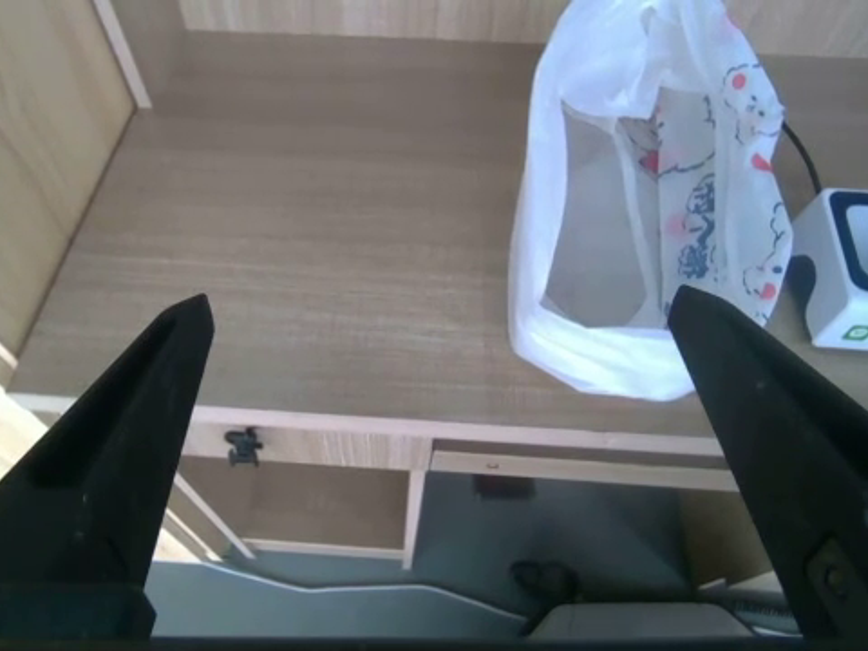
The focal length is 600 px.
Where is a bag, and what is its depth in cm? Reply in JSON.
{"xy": [650, 210], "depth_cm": 50.3}
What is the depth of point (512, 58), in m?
0.637
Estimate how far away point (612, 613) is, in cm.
97.1
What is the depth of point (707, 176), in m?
0.472
